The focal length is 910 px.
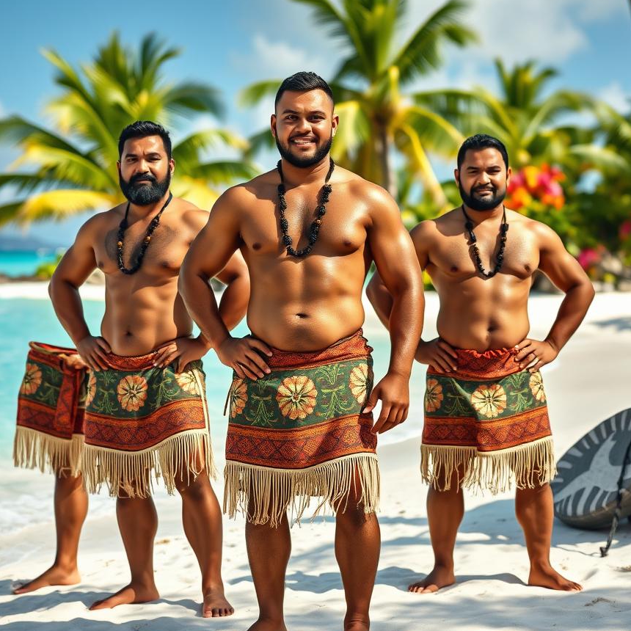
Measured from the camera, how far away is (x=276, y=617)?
10.6 feet

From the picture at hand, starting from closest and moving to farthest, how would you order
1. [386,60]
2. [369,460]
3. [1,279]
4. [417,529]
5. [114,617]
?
[369,460], [114,617], [417,529], [386,60], [1,279]

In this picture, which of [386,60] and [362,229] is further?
[386,60]

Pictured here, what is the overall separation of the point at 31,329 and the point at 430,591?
1576 centimetres

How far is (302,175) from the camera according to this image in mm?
3161

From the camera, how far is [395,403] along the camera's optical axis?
9.92 feet

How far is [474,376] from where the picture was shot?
379 cm

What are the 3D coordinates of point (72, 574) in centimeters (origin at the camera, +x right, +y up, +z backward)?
(-117, -124, -432)

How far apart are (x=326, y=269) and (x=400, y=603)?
1.48 m

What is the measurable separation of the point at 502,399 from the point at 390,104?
18.9 meters

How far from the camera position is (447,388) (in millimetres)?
3837

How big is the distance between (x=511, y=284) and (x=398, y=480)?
9.13ft

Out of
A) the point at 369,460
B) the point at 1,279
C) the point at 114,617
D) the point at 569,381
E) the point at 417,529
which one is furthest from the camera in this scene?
the point at 1,279

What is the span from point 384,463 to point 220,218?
410 cm

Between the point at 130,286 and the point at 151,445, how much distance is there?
669mm

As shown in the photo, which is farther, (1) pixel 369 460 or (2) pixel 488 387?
(2) pixel 488 387

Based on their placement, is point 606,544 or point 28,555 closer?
point 606,544

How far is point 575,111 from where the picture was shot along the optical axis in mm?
26228

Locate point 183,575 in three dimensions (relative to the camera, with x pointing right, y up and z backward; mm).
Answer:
(-643, -1263, -4383)

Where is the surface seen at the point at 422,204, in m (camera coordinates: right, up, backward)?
(2.55, 2.64, -21.66)

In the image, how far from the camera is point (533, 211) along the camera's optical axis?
1923cm

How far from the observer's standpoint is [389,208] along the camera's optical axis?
3.13 meters

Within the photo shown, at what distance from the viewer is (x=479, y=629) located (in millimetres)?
3236
